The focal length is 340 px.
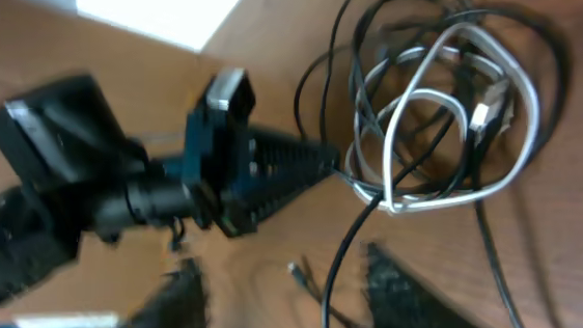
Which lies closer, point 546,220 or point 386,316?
point 386,316

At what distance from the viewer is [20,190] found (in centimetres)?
22.6

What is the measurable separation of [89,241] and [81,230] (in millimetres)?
753

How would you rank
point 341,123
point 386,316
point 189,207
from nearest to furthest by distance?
point 386,316
point 189,207
point 341,123

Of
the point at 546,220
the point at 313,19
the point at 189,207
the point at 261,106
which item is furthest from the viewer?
the point at 261,106

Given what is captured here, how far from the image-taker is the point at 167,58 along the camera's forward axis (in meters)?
0.995

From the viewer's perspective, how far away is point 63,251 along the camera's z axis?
230 millimetres

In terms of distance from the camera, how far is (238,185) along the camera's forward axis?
22.2 centimetres

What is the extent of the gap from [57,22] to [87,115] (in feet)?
2.821

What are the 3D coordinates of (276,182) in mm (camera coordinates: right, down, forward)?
(-11, 12, 231)

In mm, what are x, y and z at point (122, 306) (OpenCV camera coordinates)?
(-467, 395, 904)

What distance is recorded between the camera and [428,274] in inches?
9.37

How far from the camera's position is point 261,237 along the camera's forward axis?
0.463 meters

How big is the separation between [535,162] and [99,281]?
998mm

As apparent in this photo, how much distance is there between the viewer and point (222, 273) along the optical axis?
0.566 metres

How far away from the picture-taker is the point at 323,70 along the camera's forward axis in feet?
1.311

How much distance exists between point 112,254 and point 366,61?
87.4 centimetres

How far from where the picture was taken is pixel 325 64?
15.64 inches

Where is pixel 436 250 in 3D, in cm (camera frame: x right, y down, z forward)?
(9.9, 6.0, 23.6)

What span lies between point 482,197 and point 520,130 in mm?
45

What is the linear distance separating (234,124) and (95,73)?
0.835m

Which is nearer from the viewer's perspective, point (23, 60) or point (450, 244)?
point (450, 244)

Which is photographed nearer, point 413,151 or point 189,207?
point 189,207
